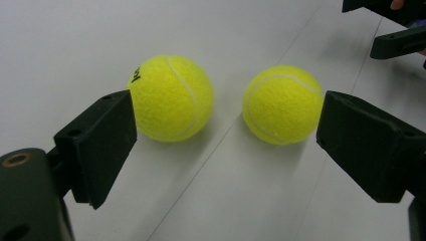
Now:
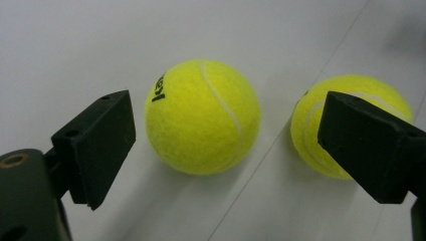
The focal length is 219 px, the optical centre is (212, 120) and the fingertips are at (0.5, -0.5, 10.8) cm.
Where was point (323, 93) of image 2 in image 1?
[260, 79]
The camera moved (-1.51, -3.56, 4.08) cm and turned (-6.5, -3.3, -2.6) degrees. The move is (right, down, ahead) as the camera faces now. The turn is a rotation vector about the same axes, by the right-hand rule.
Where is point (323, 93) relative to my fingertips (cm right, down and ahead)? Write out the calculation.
In image 1: (260, 79)
Lens distortion: small
With the camera's turn undone = (260, 79) rotated by (6.5, 3.3, 2.6) degrees = (277, 54)
Parallax in x = 277 - 323 = -46 px
Pixels from centre = 277 - 212 = 65 px
Depth = (focal length · move right - pixels from centre · move ahead) / parallax = (219 · (-1.51) - 65 · 4.08) / (-46) = (-330.69 - 265.2) / (-46) = -595.89 / (-46) = 13.0 cm
Right of the camera = (x - centre x) · depth / focal length = (323 - 212) · 13.0 / 219 = 6.6 cm
Down from the camera = (y - centre y) · depth / focal length = (93 - 120) · 13.0 / 219 = -1.6 cm
From the fingertips = (right, down, depth) - fingertips = (6.6, -1.6, 13.0) - (0.5, -0.5, 10.8) = (6.1, -1.1, 2.2) cm
Between the fingers? no
